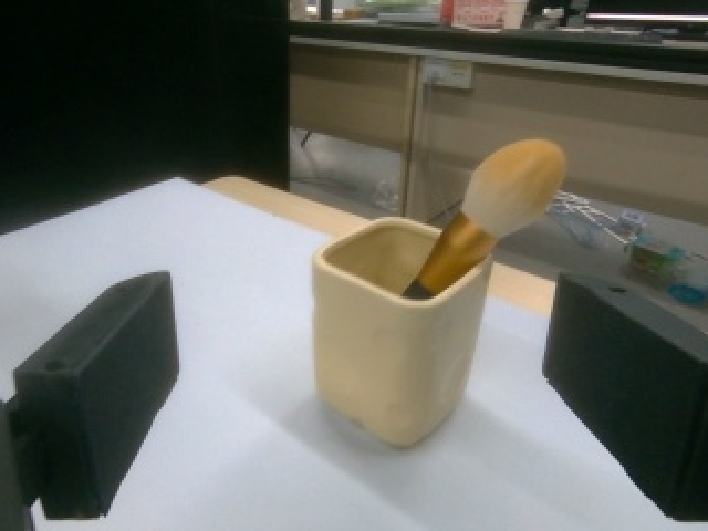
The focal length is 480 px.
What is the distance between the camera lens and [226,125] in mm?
1469

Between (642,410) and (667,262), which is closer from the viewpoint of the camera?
(642,410)

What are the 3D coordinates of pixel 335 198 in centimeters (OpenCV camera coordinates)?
(-8.9, -30.3, 216.8)

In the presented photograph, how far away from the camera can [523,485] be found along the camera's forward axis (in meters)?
0.278

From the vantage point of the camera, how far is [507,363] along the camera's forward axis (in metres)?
0.364

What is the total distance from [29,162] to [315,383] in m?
0.973

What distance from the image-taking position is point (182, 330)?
1.248ft

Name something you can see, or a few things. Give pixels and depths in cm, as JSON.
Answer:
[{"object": "cream square cup", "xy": [397, 328], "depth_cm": 24.1}, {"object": "makeup brush", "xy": [490, 213], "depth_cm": 25.2}]

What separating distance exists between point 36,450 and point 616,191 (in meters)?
1.592

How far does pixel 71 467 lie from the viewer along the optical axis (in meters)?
0.062

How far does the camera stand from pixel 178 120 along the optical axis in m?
1.362

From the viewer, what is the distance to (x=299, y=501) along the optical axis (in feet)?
0.855

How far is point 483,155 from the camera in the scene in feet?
5.275

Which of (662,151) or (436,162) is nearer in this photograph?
(662,151)

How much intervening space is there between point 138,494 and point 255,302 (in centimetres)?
19.0

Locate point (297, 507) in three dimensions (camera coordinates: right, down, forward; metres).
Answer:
(-0.031, 0.131, 0.257)

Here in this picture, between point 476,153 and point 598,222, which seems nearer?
point 476,153

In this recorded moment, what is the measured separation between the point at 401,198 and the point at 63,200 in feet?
3.757
